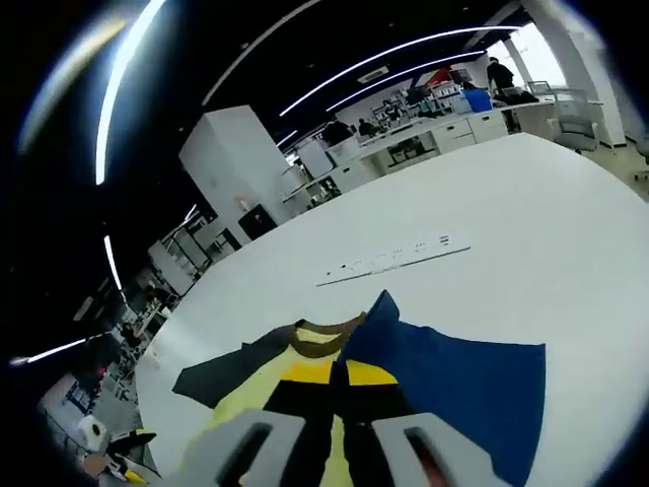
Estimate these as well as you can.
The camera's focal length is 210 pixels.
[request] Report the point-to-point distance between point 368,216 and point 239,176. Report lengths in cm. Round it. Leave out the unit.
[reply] 240
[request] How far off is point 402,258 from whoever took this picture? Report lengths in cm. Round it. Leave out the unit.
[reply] 34
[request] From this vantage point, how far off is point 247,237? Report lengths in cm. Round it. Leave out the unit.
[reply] 289
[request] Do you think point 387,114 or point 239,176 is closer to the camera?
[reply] point 239,176
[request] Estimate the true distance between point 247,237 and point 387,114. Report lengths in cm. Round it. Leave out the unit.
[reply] 455
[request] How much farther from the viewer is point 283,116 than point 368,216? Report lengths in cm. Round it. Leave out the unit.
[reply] 352
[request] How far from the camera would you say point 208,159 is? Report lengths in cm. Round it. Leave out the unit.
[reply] 228
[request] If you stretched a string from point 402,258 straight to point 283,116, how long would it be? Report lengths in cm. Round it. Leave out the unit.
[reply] 524
